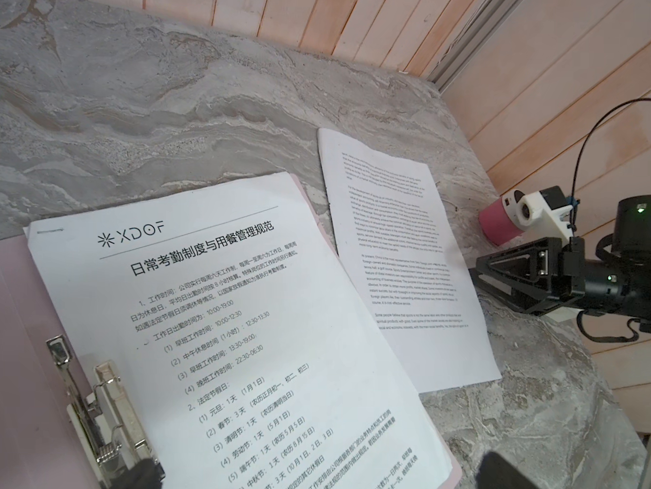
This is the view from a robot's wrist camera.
### Tell me whether the jaws would still fall short of the clip @ <101, 416> once pushed 30 millimeters along their axis.
Yes.

### do i go right to grab the clip @ <101, 416>?
No.

